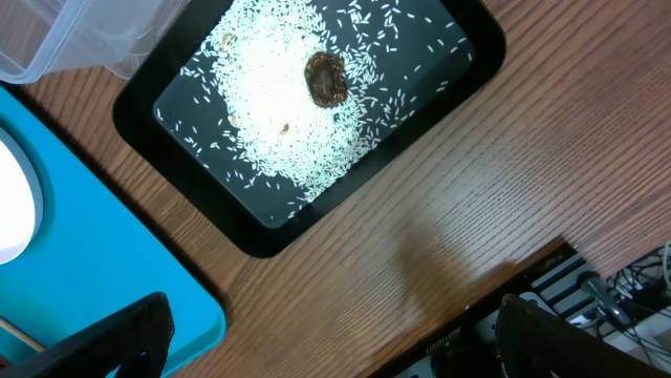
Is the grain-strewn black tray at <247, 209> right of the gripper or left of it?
Left.
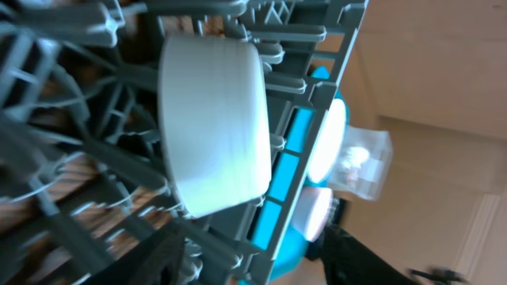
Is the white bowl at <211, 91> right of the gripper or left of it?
Left.
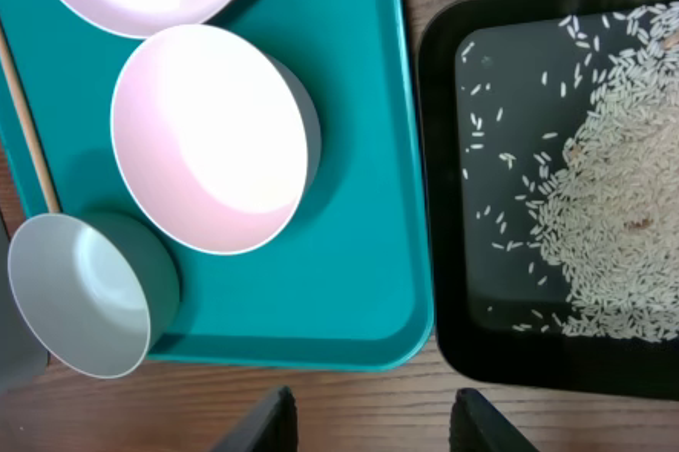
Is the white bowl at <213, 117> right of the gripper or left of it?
Left.
